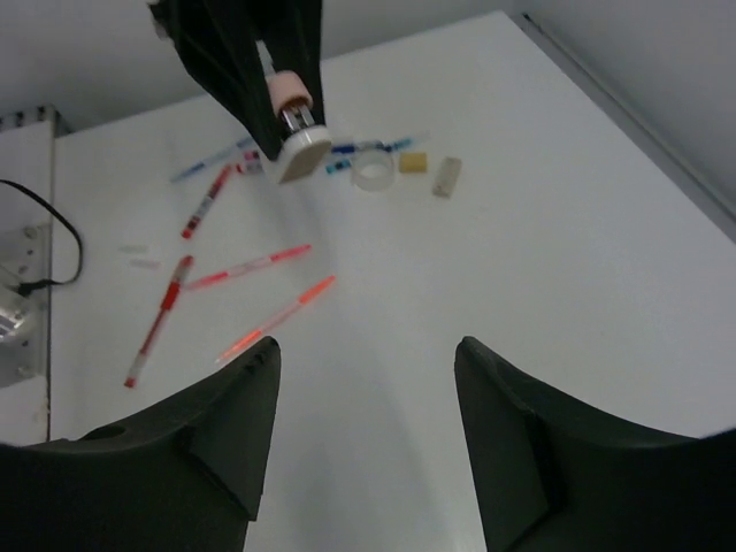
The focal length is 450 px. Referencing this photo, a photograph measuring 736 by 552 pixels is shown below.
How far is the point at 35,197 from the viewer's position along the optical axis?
1.767 ft

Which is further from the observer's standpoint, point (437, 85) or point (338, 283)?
point (437, 85)

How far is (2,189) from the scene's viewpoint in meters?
0.562

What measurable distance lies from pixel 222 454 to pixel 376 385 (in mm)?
323

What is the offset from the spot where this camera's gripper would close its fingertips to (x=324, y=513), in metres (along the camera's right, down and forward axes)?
(-0.037, 0.164, 0.210)

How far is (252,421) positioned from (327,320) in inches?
13.05

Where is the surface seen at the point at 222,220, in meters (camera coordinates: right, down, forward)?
(-0.174, -0.068, 0.521)

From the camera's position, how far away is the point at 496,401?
104mm

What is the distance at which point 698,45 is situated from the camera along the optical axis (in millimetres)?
511

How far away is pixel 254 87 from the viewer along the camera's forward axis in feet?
0.746

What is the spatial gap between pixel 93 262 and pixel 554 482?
1.810 feet

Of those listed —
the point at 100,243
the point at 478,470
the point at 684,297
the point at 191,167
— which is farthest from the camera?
the point at 191,167

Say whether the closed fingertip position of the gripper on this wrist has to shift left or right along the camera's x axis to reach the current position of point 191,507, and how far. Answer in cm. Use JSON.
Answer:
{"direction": "left", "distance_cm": 3.0}

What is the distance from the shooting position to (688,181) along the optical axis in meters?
0.525

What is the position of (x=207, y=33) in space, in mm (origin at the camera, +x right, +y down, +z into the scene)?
(-87, -129, 235)

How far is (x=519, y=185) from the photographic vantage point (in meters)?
0.522

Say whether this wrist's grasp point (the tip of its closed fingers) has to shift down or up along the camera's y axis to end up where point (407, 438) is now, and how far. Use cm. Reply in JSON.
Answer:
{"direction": "down", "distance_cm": 11.3}

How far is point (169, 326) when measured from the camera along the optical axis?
45.4 cm

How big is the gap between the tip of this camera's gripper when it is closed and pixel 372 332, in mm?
291

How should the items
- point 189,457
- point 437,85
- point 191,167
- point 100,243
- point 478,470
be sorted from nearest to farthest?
point 189,457
point 478,470
point 100,243
point 191,167
point 437,85

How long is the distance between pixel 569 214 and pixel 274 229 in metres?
0.329

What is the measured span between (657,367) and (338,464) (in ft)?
0.969

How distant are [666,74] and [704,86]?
0.182ft

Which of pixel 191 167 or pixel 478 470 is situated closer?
pixel 478 470

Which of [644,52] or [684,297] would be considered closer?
[684,297]

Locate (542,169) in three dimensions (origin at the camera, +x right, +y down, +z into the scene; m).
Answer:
(0.199, -0.129, 0.532)

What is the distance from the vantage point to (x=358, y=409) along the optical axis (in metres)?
0.400
